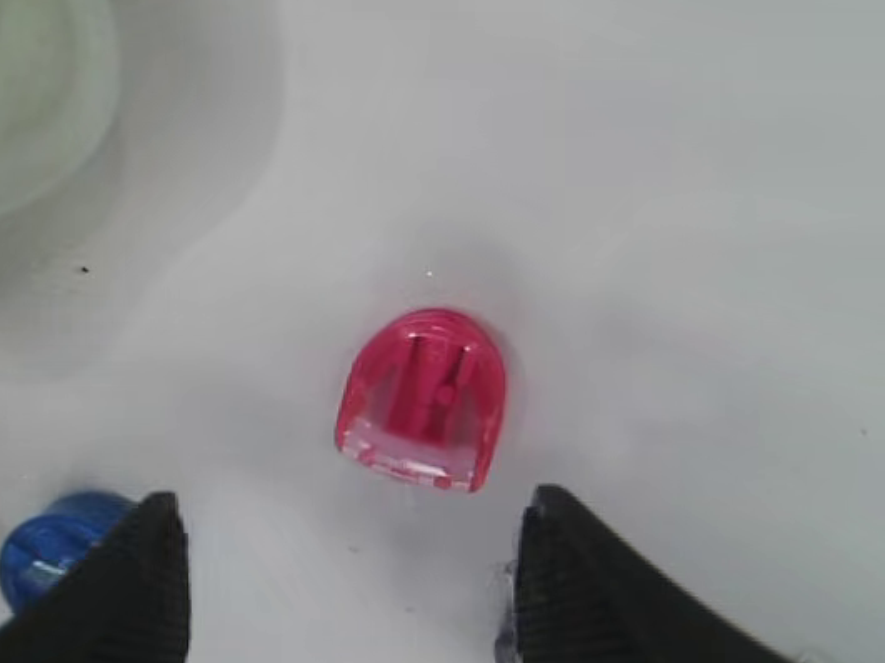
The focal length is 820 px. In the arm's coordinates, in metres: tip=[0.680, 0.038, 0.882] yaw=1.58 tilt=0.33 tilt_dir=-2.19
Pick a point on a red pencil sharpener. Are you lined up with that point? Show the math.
Red pencil sharpener: at (422, 397)
Spot straight below the gripper: (419, 386)
Gap right in the image ≈ 0.001 m
Gap up in the image ≈ -0.002 m
Image right, in the arm's axes = (cos(yaw), sin(yaw)) = (cos(1.58), sin(1.58)) = (-0.009, 1.000)
Image up, in the arm's axes = (-sin(yaw), cos(yaw)) = (-1.000, -0.009)
Move = gap right × image right + gap up × image up = 0.001 × (-0.009, 1.000) + (-0.002) × (-1.000, -0.009) = (0.002, 0.001) m
Target = tip + move = (0.680, 0.038) + (0.002, 0.001) = (0.682, 0.039) m
Distance to move = √(0.002² + 0.001²) = 0.002 m
Lined up (within 0.02 m)? 0.002 < 0.02, so yes
